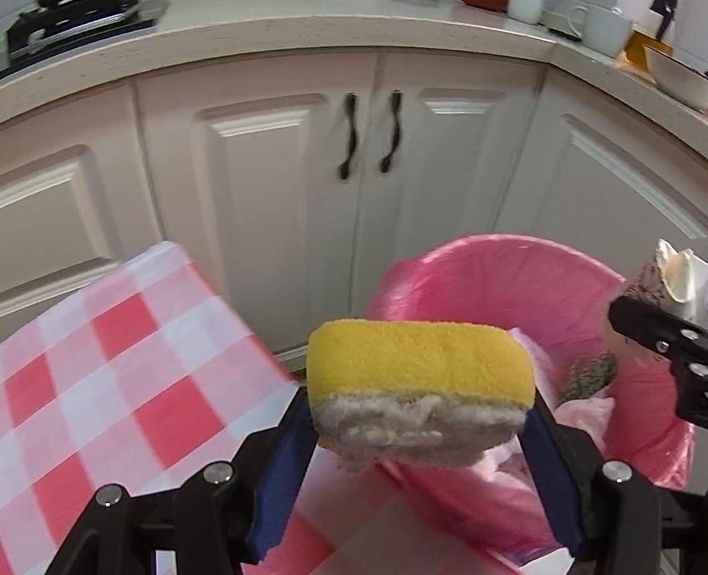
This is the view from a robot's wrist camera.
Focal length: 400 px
What is the distance between the point at (666, 141) and the point at (207, 359), measured point to point? Answer in m. Answer in JSON.
=> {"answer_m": 0.58}
How far does the point at (224, 77) lie from the point of view of this shot? Answer in m. Answer in JSON.
=> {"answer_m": 0.39}
Looking at this photo, would you say the point at (601, 67) is nearer to the camera than the point at (207, 359)? Answer in JSON.
=> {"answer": false}
the depth at the point at (666, 141)? Answer in m. Answer in JSON.
=> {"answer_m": 0.38}
